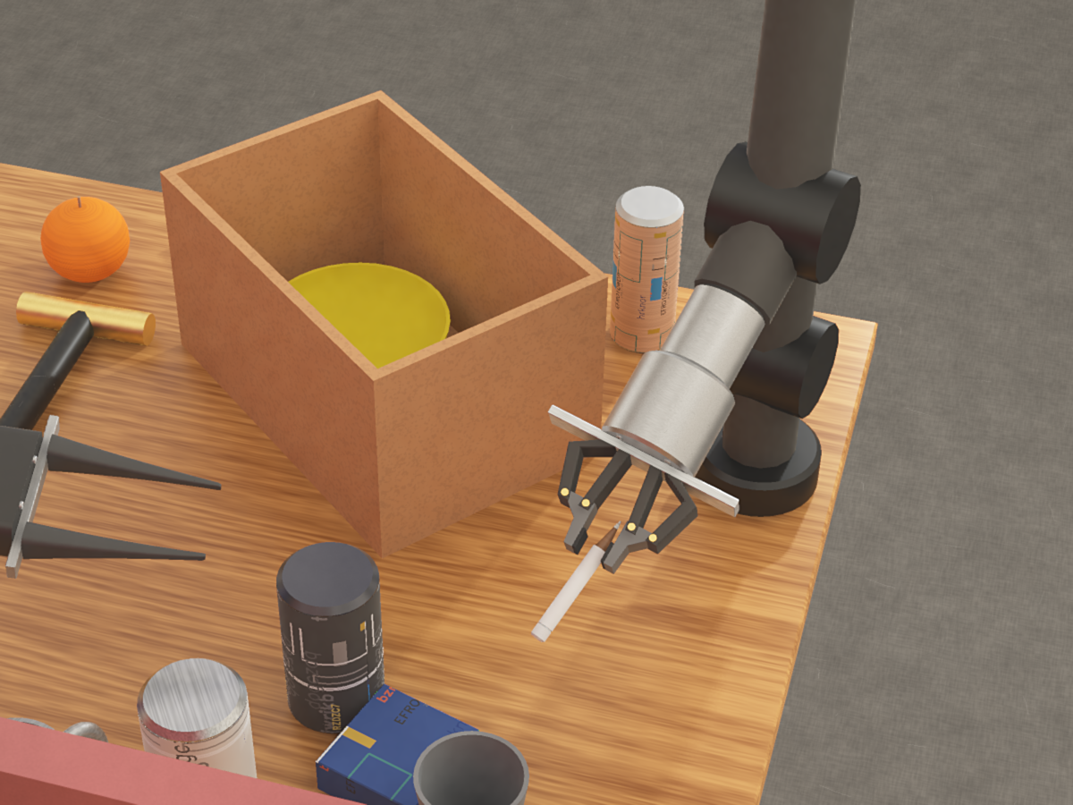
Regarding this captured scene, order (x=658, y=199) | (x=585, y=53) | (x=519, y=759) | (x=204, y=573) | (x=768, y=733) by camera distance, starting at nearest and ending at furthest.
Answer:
(x=519, y=759), (x=768, y=733), (x=204, y=573), (x=658, y=199), (x=585, y=53)

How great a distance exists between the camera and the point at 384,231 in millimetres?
1750

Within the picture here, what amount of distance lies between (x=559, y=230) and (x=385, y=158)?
172.3cm

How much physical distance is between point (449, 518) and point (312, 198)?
1.025 ft

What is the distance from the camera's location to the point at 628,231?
1620mm

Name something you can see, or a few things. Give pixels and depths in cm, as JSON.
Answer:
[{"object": "box", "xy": [383, 749], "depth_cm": 134.5}]

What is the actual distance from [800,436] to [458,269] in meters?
0.31

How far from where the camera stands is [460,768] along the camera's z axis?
4.272ft

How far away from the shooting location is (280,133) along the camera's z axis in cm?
162.8

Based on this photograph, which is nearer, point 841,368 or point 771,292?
point 771,292

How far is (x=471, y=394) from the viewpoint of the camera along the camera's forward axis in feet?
4.84

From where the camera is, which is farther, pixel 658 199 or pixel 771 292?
pixel 658 199

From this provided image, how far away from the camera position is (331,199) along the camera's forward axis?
169.7 cm

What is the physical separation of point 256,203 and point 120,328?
153 mm

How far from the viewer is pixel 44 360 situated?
1641mm

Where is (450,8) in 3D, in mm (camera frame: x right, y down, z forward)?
(-163, -744, 3937)

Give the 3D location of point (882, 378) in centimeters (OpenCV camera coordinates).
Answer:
(52.1, -3.6, 313.8)

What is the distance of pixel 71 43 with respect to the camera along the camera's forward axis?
382.3 cm
